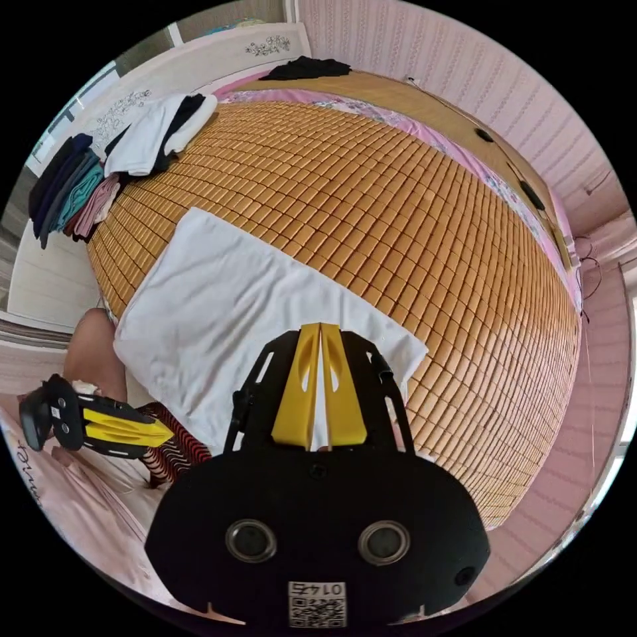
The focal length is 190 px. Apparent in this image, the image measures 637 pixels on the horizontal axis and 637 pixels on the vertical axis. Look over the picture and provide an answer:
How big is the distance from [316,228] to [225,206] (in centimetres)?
19.2

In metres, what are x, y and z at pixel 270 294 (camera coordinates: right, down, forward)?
(-0.070, -0.043, 0.259)

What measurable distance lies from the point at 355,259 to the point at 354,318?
93 mm

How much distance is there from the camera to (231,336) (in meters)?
0.252

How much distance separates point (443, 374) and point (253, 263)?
342mm

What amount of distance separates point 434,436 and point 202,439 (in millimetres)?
375

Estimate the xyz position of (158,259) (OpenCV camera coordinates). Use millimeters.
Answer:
(-314, -129, 270)

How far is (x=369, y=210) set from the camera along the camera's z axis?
0.930ft

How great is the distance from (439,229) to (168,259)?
1.674 ft

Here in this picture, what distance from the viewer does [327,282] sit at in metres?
0.263

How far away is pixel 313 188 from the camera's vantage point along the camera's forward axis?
293 mm

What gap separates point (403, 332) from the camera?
0.252 m

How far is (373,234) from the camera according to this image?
277 mm

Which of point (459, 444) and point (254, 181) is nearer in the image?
point (459, 444)

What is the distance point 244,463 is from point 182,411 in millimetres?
294

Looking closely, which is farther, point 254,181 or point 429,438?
point 254,181

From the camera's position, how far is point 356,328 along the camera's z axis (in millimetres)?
252

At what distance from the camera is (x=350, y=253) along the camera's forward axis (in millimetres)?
275

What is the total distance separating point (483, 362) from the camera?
0.805ft

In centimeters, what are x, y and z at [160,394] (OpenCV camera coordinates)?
(-27.4, 12.0, 23.8)
